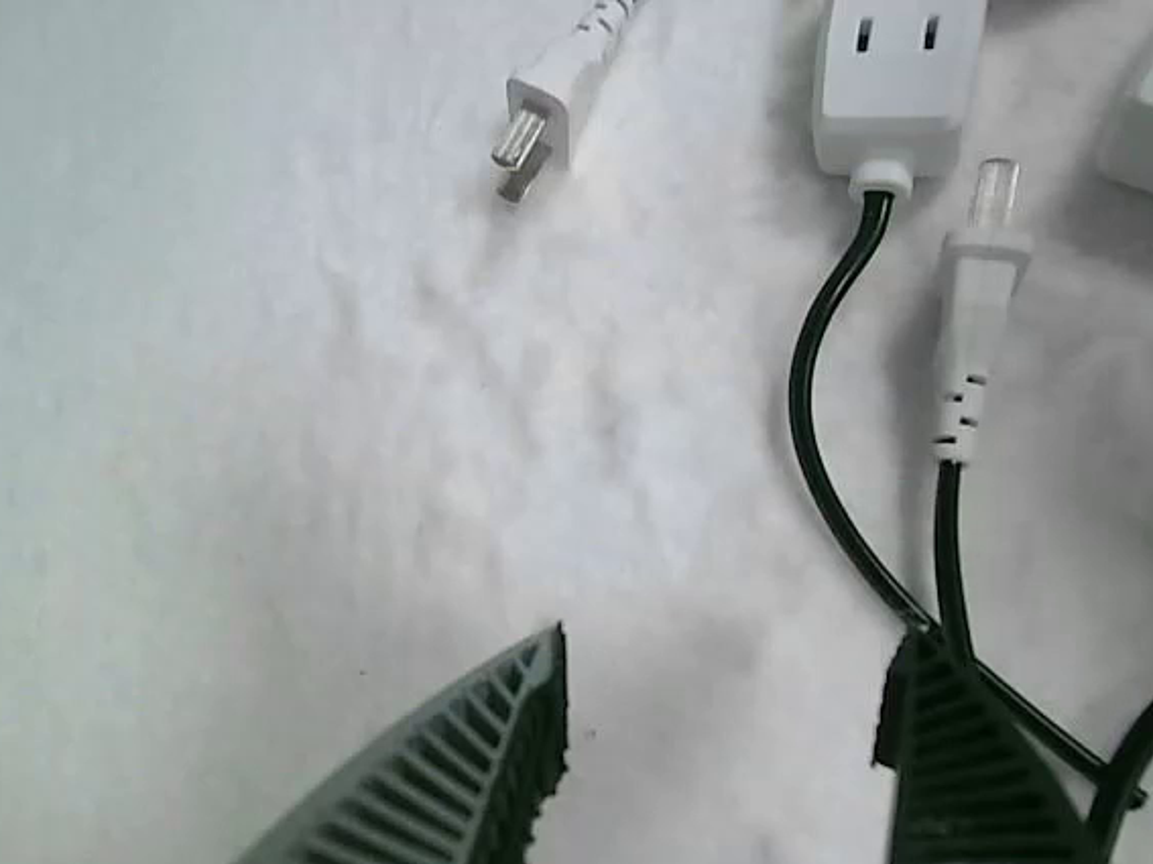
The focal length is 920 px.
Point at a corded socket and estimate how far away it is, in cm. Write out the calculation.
Location: (901, 51)
Opposite edges: (814, 90), (973, 90)
Size in the image = 973 - 814 = 159 px
Physical size ≈ 2.4 cm
Distance from the camera = focal length × physical size / size in the image = 920 × 2.4 / 159 = 13.9 cm
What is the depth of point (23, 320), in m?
0.20
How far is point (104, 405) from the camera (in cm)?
19.2
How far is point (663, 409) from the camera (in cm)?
16.1
